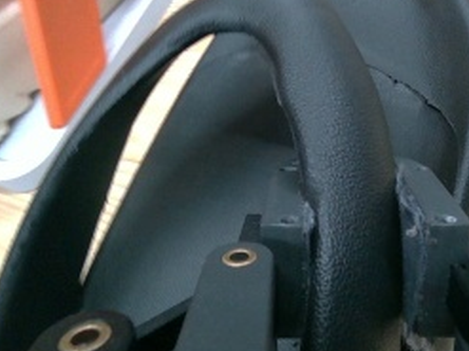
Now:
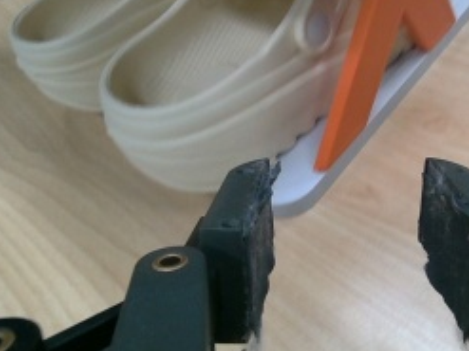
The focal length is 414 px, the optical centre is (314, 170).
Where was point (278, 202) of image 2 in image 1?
[16, 173]
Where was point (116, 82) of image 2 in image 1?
out of view
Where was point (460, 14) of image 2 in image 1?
out of view
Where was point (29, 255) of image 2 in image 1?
out of view
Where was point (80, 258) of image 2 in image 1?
out of view
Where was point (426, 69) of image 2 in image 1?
out of view
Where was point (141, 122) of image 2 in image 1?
out of view
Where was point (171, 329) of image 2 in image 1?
on the gripper
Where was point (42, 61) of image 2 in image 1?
out of view
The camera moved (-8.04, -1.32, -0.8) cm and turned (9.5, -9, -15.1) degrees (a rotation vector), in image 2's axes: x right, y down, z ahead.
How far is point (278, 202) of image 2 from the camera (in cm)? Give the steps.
Same point in image 1: (16, 173)
Lens distortion: small
Corrected for the turn = (16, 173) rotated by (-9.5, 9, 15.1) degrees = (105, 175)
Shift in x = 105 - 278 = -173 px
Pixels from centre = 105 - 314 = -209 px
Depth = (focal length * move right - pixels from centre * move ahead) / shift = (414 * (-8.04) - (-209) * (-0.8)) / (-173) = (-3328.56 - 167.2) / (-173) = -3495.76 / (-173) = 20.2 cm
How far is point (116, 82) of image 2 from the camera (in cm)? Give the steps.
Same point in image 1: out of view, so can't triangulate
Depth ~ 19.4 cm
